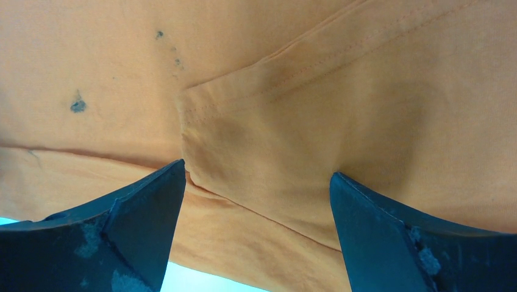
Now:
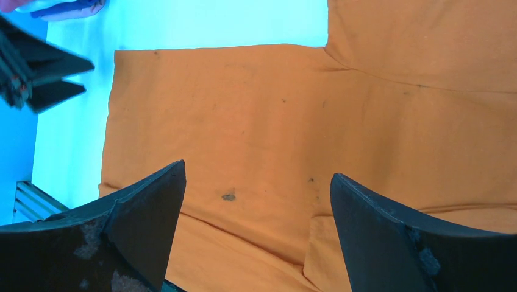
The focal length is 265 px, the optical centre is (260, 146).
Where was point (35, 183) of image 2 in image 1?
out of view
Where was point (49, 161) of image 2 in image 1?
out of view
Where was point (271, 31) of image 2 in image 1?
out of view
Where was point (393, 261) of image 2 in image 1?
on the gripper
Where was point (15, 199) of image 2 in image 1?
out of view
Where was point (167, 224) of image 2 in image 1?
on the gripper
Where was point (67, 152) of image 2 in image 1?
out of view
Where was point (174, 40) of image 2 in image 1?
out of view
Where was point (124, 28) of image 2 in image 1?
out of view
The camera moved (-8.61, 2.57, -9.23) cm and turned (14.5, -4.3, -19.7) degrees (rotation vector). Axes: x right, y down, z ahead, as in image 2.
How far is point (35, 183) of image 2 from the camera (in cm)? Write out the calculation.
In image 1: out of view, so can't triangulate
Depth by eye ~ 61.2 cm
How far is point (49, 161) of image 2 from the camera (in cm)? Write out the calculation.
In image 1: out of view, so can't triangulate
Depth by eye ~ 57.5 cm
